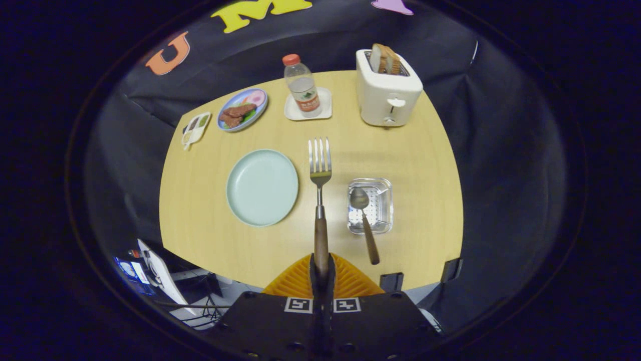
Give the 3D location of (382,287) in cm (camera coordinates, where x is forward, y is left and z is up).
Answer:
(26.7, -12.7, -26.7)

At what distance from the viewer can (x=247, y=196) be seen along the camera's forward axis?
0.380m

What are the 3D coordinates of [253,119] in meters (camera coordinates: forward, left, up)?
(0.432, 0.223, 0.226)

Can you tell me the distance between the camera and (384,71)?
0.847 ft

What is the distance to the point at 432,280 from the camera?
253 millimetres

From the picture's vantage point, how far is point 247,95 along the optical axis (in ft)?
1.551

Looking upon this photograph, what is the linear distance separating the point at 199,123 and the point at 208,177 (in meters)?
0.327

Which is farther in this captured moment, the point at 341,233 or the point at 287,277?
the point at 341,233

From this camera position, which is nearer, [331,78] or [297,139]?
[297,139]

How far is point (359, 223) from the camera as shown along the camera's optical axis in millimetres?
306

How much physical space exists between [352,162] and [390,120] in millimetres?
148

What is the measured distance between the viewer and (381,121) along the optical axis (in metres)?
0.350

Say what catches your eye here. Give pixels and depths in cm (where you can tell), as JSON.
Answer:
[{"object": "wire cutlery holder", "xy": [369, 206]}, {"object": "fork handle", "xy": [321, 240], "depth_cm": 12.6}, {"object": "pale wooden desk", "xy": [200, 235], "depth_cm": 37.4}, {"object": "light green plate", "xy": [262, 187], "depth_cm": 38.1}]

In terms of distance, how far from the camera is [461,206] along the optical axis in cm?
29.5

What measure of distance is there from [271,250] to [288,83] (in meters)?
0.439

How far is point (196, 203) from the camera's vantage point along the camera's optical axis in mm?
406

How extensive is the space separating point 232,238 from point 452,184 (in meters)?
0.603

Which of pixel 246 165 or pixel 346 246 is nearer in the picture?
pixel 346 246
